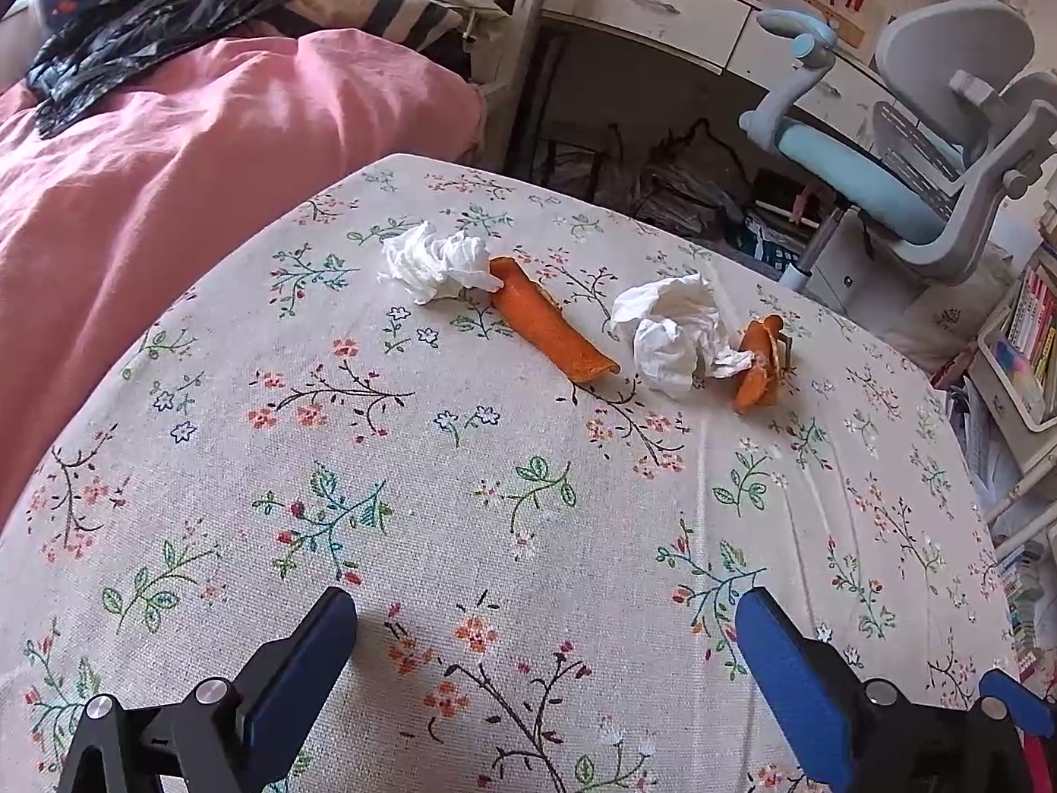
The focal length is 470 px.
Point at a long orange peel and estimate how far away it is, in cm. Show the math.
Location: (552, 326)
Edge pixels: (527, 341), (560, 309)
Span in pixels = √((560 - 527)² + (341 - 309)²) = 46 px
True span ≈ 1.9 cm
Depth = focal length · true span / span in pixels = 470 · 1.9 / 46 = 19.4 cm
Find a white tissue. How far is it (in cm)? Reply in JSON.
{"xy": [438, 261], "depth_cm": 18.3}
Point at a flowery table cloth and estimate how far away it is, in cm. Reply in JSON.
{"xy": [472, 500], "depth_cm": 14.5}
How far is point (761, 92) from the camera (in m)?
0.714
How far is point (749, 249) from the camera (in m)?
1.218
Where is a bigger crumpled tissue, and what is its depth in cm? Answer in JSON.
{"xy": [673, 333], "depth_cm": 18.0}
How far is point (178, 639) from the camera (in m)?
0.091
